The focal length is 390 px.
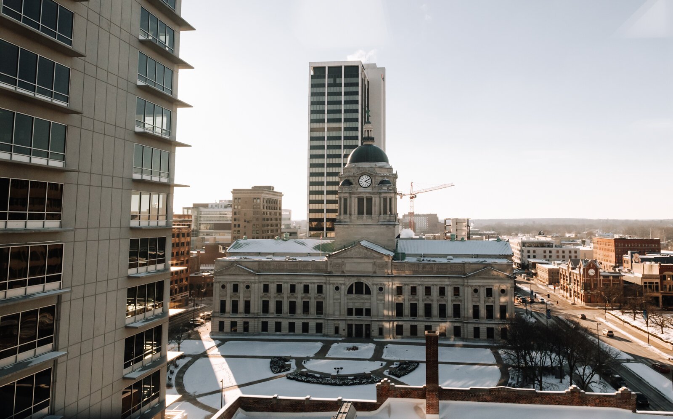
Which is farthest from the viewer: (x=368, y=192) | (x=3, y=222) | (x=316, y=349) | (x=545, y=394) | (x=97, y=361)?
(x=368, y=192)

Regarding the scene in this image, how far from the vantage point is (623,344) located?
61094 millimetres

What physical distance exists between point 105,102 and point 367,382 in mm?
38852

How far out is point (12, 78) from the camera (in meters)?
14.7

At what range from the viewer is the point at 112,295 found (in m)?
19.5

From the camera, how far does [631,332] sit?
67875mm

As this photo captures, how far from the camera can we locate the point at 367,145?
79.1 metres

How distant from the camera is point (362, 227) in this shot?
244ft

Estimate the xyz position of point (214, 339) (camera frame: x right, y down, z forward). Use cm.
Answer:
(-2017, 2152, 6406)

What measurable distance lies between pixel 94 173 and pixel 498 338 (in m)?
61.3

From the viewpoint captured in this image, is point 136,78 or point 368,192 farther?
point 368,192

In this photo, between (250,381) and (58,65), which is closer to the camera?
(58,65)

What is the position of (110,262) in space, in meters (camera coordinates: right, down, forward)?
(-11.32, 2.65, 19.38)

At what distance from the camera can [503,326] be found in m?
61.5

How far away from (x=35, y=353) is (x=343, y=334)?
53568 mm

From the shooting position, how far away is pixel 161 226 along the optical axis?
2261 centimetres

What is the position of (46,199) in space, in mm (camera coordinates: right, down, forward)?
(-12165, -424, 16250)

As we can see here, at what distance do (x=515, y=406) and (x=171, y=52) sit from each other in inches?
1238

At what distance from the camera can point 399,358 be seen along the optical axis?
54000 mm

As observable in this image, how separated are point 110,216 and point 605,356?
54.2 metres

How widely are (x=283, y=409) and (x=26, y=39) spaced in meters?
24.3

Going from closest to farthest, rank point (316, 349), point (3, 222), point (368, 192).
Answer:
point (3, 222) → point (316, 349) → point (368, 192)

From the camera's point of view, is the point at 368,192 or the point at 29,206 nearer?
the point at 29,206
